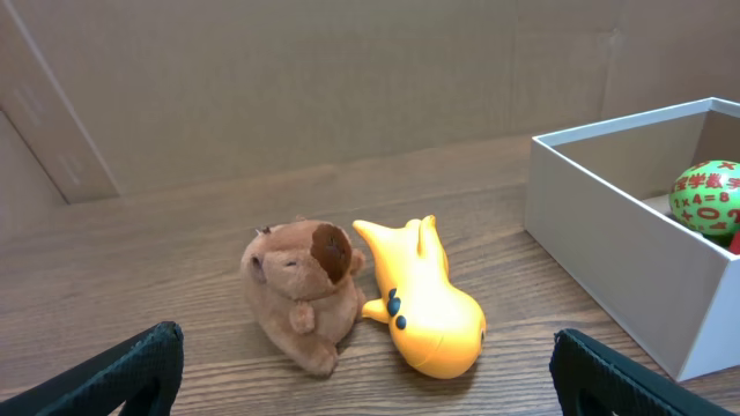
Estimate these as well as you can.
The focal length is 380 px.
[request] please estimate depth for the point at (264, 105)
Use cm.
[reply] 56.2 cm
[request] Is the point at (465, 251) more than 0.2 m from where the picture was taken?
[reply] Yes
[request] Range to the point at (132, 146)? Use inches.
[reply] 23.3 in
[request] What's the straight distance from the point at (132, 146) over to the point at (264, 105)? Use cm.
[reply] 22.8 cm
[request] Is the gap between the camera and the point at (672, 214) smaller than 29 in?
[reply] Yes
